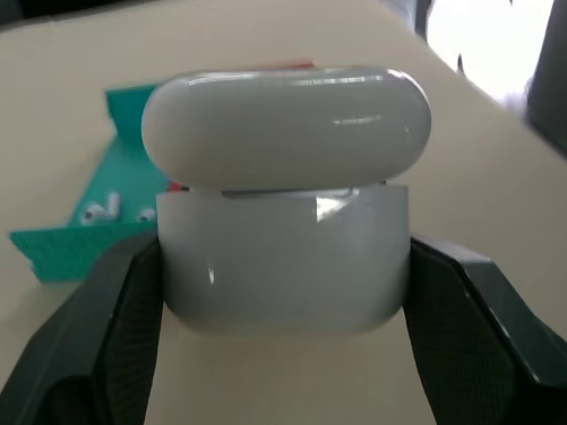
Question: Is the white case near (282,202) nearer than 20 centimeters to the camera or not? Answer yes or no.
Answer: Yes

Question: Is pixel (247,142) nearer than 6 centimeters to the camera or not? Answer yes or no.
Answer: No

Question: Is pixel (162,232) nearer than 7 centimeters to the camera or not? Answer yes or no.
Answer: No

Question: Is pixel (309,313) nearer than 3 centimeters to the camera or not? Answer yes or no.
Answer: No

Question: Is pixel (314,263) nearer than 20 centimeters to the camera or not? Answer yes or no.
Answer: Yes

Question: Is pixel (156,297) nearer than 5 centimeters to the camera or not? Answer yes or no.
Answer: No

